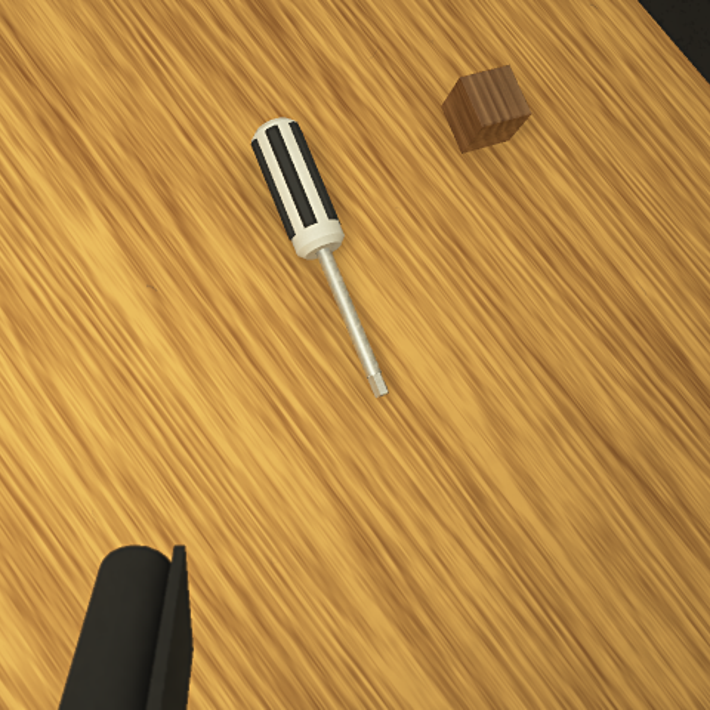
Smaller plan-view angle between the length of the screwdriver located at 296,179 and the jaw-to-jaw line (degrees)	70
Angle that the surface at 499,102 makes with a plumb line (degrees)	90
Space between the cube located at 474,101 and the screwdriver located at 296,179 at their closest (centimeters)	8.1
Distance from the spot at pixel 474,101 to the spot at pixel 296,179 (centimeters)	10.0
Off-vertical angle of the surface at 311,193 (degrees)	82
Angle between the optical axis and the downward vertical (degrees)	20
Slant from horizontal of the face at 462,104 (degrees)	89
